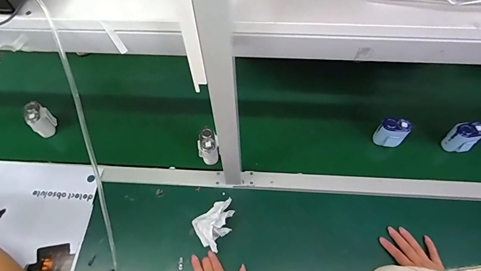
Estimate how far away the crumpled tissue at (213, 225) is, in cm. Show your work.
Edges: (199, 239), (235, 210)
Actual size ≈ 10.2 cm
Size in pixels = sqrt((235 - 199)^2 + (239 - 210)^2) = 46 px
Focal length ≈ 310 px
Distance from the camera = focal length * actual size / size in pixels = 310 * 10.2 / 46 = 68.7 cm
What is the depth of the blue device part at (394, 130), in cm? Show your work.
Edges: (374, 132), (410, 132)
Actual size ≈ 9.4 cm
Size in pixels = 410 - 374 = 36 px
Distance from the camera = focal length * actual size / size in pixels = 310 * 9.4 / 36 = 80.9 cm
